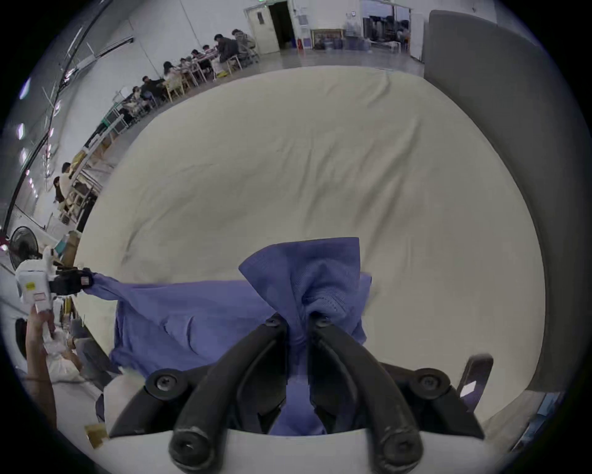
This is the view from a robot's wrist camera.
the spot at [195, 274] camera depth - 0.266 metres
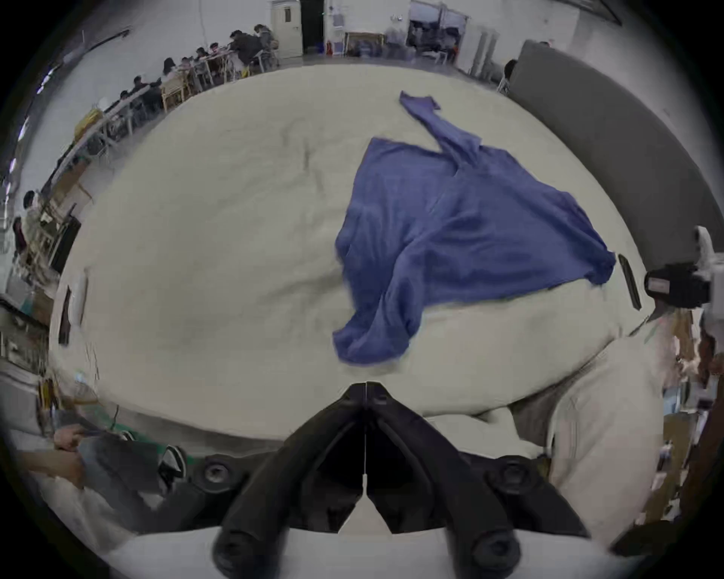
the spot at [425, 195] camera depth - 0.266 metres
